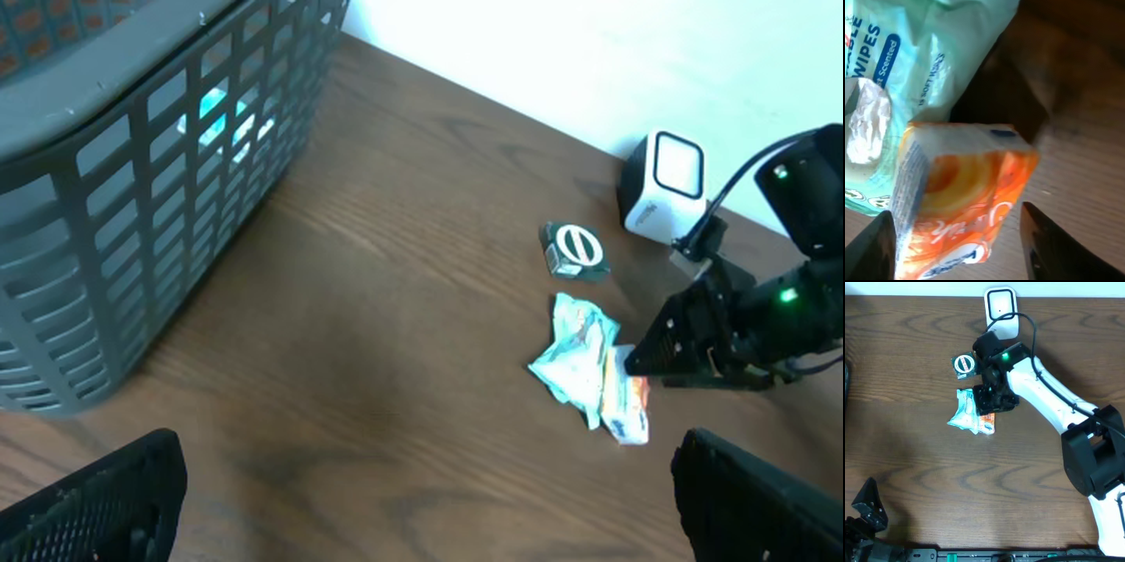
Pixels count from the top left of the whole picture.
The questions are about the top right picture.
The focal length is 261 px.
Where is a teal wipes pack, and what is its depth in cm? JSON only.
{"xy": [896, 79], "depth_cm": 8.8}
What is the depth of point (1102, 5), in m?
0.094
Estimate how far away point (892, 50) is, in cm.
8.6
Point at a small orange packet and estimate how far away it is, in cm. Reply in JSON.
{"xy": [964, 195], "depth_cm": 9.2}
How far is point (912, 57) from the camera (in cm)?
8.7
